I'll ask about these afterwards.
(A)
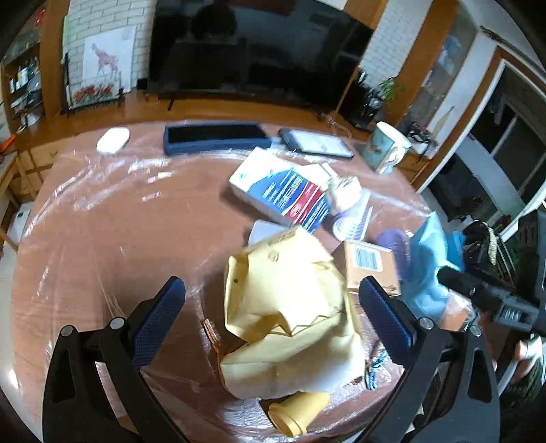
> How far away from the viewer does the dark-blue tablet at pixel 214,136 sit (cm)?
27.9
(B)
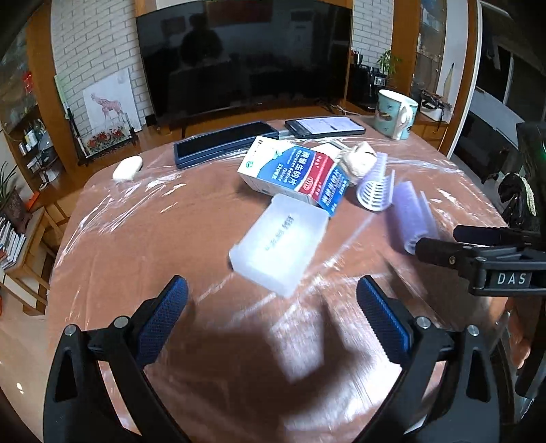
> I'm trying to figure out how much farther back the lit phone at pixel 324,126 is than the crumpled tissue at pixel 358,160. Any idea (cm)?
14.8
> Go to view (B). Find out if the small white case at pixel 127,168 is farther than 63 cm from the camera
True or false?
false
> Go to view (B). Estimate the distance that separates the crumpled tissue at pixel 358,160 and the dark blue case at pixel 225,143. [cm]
18.2
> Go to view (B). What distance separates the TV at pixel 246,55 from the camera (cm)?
87.1
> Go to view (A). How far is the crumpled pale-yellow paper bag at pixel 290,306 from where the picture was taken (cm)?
10.1
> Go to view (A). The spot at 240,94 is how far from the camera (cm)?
117.3
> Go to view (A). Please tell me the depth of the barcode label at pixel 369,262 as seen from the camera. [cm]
16.0
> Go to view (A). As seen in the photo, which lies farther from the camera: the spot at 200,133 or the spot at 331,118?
spot at 331,118
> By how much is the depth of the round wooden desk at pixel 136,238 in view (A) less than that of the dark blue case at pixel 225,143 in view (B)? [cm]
10.2
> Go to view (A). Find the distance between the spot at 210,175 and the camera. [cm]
25.2
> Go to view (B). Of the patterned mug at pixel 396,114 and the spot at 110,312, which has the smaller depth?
spot at 110,312
